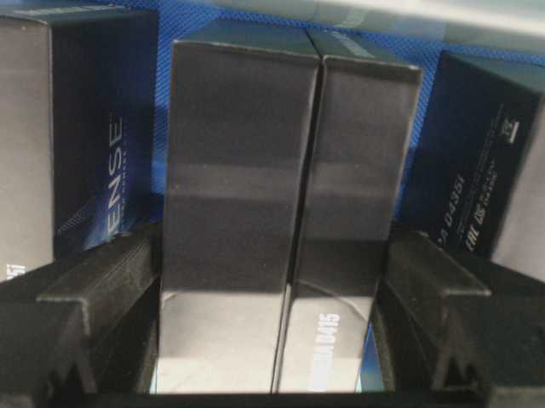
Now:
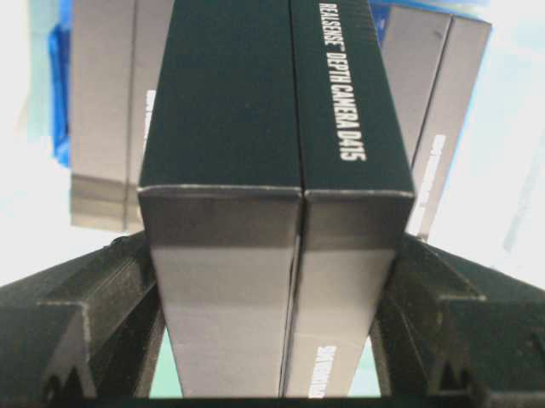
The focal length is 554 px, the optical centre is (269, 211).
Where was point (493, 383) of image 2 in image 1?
on the gripper
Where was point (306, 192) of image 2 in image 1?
moved
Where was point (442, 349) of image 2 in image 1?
on the gripper
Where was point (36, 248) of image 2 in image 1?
out of view
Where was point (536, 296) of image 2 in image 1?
on the gripper
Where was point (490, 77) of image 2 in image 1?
out of view
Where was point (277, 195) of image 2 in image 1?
moved
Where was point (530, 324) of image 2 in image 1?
on the gripper
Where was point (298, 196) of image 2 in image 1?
moved
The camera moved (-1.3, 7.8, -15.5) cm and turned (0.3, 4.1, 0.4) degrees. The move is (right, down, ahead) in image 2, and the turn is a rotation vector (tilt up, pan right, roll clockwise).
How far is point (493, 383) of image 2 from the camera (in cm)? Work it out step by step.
Same point in image 1: it moves with the camera, so can't triangulate
Estimated depth ≈ 7.7 cm
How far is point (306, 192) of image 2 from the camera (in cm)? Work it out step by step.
Same point in image 1: it moved, so can't triangulate
Estimated depth ≈ 9.0 cm
